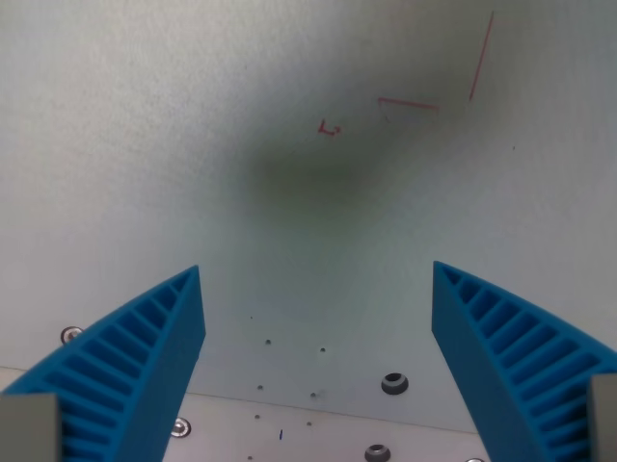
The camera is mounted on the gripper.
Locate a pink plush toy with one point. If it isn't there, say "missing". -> missing
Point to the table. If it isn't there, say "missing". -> (145, 144)
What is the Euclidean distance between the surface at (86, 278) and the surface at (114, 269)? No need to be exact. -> ~0.02m
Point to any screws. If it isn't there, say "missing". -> (394, 384)
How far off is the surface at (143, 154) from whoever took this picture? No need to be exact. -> ~0.31m
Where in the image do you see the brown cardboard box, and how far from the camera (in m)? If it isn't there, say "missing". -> missing
